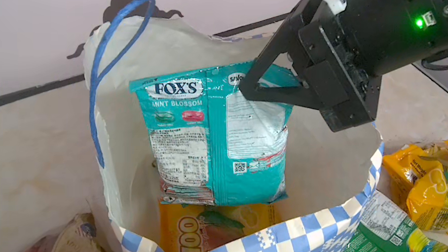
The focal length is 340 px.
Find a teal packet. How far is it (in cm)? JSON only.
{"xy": [217, 137], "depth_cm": 30.3}
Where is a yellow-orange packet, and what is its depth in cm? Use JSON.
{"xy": [440, 187], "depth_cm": 48.2}
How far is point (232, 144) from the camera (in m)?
0.31
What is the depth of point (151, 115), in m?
0.29
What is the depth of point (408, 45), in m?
0.18
